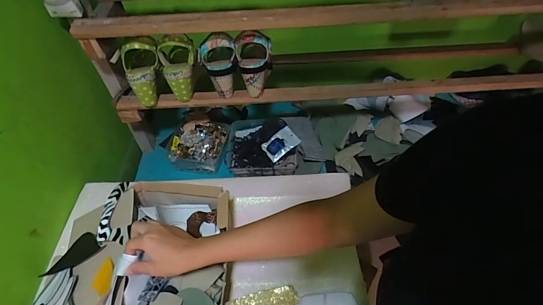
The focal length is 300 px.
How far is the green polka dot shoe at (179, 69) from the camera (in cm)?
68.0
